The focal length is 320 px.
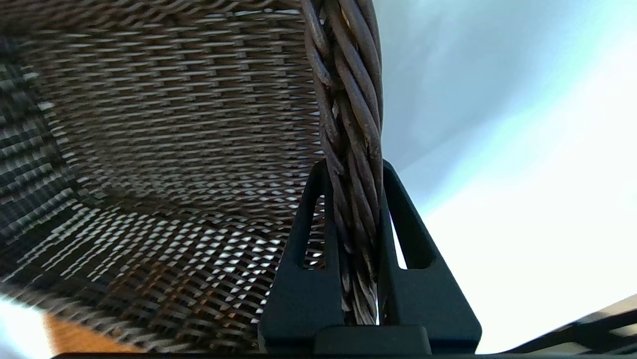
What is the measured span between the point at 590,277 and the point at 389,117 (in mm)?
188

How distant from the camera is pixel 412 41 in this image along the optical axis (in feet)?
0.608

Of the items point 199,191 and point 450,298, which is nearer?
point 450,298

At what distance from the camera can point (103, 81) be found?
0.198 m

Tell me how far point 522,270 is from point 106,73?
32.1 cm

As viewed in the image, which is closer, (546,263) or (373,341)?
(373,341)

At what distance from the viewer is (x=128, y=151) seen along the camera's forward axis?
216 millimetres

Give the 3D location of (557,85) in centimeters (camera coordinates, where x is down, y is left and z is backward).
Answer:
(-5.3, -13.1, -17.5)

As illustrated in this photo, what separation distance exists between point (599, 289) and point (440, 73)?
200 millimetres

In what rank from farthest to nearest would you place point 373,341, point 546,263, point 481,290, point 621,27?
point 481,290 > point 546,263 > point 621,27 > point 373,341

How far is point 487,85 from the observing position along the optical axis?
0.610 feet

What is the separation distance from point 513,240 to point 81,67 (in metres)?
0.313

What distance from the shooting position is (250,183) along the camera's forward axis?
8.24 inches

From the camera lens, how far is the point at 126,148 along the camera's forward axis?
21.6 cm

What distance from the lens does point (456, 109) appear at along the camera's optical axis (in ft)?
0.650

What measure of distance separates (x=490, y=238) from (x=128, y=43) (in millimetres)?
273

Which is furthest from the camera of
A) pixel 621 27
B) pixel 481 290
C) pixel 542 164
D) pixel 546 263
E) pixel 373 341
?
pixel 481 290

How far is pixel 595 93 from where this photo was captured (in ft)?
0.565

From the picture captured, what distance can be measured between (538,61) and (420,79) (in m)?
0.061

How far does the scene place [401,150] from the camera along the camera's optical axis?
222 mm

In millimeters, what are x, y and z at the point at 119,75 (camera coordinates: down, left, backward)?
(-65, 121, -194)

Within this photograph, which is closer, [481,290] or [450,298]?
[450,298]

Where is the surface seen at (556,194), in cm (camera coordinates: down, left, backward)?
(0.8, -15.4, -20.7)
